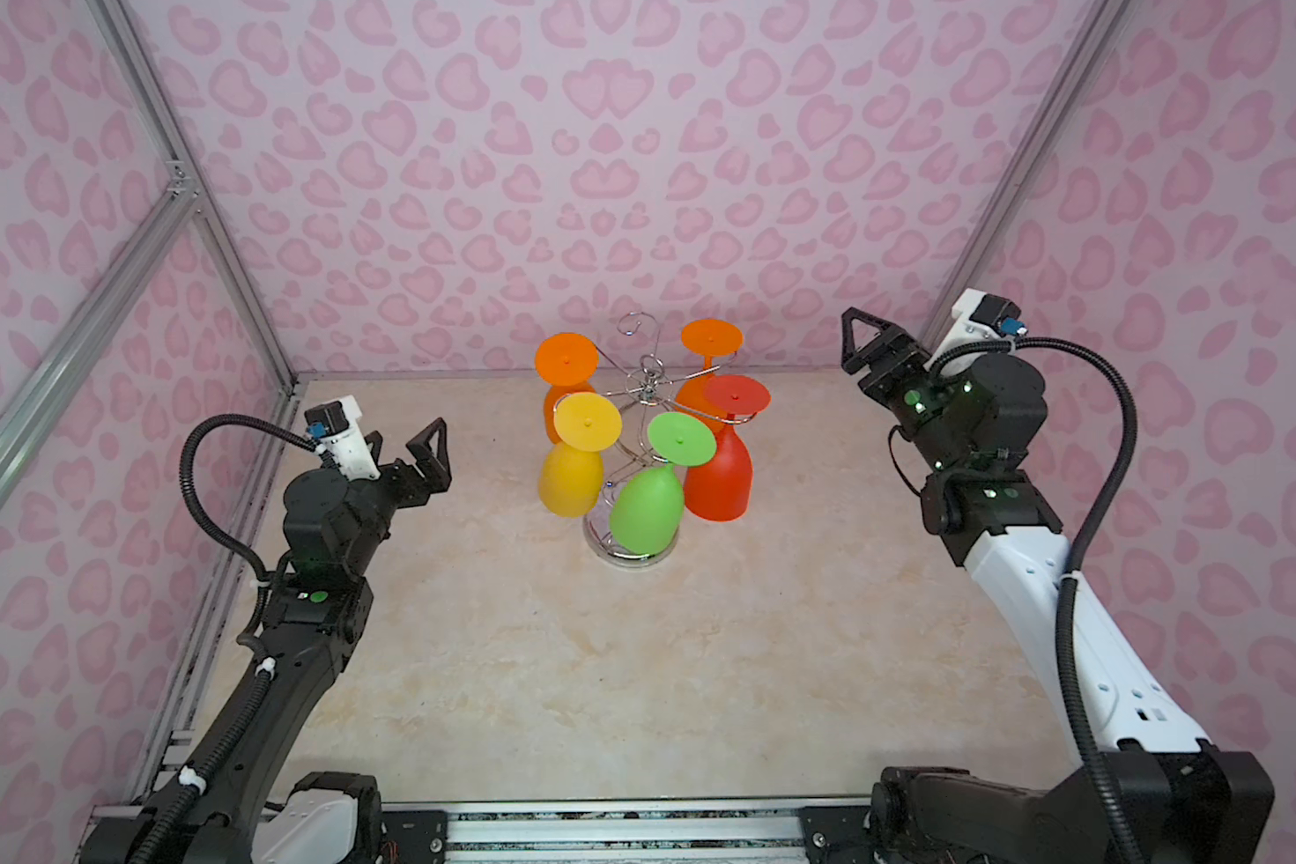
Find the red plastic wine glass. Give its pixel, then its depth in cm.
(724, 485), 81.5 cm
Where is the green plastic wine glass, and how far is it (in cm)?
(680, 442), 70.1 cm
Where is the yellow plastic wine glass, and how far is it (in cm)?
(573, 464), 79.7 cm
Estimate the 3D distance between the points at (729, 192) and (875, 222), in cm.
24.4
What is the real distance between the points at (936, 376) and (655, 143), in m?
0.530
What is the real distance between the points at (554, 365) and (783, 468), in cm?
50.9
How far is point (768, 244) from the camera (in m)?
1.067
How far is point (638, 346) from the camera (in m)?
1.216
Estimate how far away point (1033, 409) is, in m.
0.530
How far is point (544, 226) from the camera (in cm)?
104.0
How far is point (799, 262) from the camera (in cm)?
108.8
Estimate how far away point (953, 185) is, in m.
0.981
